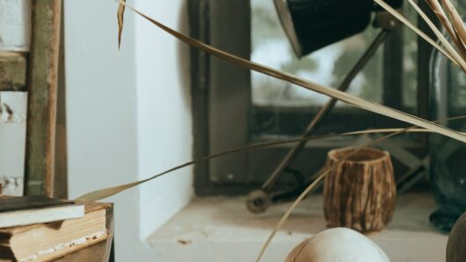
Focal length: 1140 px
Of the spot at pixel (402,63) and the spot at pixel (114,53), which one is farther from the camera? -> spot at pixel (402,63)
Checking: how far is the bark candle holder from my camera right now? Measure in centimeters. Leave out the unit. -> 166
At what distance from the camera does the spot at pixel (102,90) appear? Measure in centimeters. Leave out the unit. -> 163
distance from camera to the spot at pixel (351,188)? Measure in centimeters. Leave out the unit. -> 166
